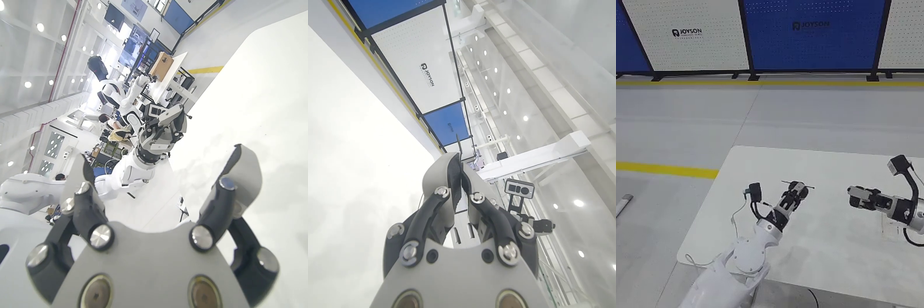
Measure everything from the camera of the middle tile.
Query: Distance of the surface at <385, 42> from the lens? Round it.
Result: Around 162 cm
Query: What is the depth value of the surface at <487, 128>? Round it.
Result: Around 563 cm
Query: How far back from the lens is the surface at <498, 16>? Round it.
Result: Around 474 cm
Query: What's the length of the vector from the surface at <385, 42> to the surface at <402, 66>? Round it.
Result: Around 29 cm
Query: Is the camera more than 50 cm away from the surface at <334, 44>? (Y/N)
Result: Y
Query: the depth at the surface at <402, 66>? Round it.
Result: Around 187 cm
